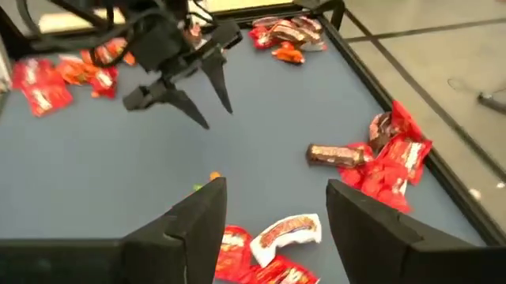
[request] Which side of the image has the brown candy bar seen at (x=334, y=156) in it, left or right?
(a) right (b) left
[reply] a
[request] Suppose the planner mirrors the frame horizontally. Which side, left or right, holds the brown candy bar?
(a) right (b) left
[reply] b
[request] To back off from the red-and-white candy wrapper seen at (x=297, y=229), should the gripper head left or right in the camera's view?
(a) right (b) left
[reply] b
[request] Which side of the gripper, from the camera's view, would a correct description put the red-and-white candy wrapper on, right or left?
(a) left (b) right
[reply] b
